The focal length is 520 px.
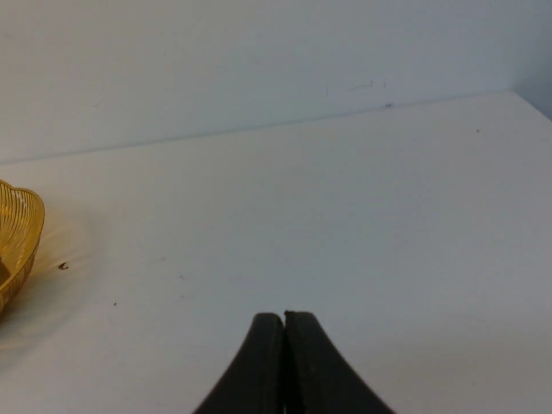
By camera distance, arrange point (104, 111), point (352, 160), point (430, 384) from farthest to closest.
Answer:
point (104, 111) > point (352, 160) > point (430, 384)

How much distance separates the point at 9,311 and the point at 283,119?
0.331m

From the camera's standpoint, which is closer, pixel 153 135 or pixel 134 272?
pixel 134 272

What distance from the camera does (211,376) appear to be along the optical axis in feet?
1.010

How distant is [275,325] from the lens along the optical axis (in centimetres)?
10.6

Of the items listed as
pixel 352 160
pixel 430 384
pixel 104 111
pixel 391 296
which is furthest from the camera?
pixel 104 111

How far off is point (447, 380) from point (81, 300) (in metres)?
0.251

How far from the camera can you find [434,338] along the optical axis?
0.315 m

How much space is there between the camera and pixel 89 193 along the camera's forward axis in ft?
1.630

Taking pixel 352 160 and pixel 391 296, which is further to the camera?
pixel 352 160

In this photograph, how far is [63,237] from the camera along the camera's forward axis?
0.441m

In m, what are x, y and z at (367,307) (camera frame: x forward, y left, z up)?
(0.341, -0.060, -0.066)

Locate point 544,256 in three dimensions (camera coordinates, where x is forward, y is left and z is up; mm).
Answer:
(363, -184, -34)

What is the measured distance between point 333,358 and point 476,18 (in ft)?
1.709

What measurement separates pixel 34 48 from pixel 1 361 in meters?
0.313

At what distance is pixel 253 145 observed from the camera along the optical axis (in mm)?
539

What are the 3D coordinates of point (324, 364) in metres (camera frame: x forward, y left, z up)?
(0.089, -0.008, -0.027)

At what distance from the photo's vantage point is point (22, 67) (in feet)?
1.700

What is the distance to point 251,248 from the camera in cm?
40.3

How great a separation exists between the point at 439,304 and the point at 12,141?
470mm

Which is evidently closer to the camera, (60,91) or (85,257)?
(85,257)

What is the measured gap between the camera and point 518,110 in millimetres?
542

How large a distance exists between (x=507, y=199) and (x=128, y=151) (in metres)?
0.374
